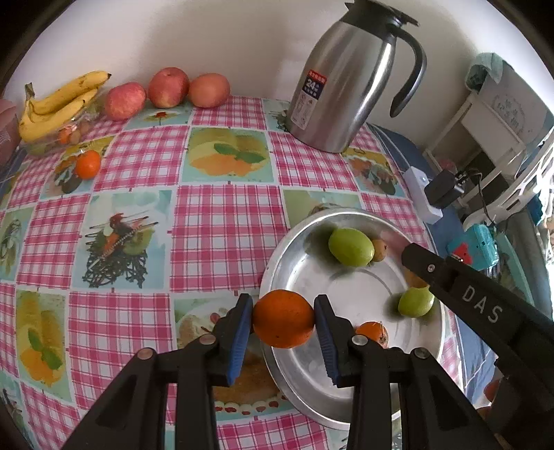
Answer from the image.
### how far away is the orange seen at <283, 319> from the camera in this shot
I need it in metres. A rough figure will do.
0.10 m

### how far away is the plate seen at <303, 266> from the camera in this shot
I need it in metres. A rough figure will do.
0.21 m

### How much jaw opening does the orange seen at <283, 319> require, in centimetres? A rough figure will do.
3 cm

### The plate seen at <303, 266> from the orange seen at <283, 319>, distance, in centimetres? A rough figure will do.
11 cm

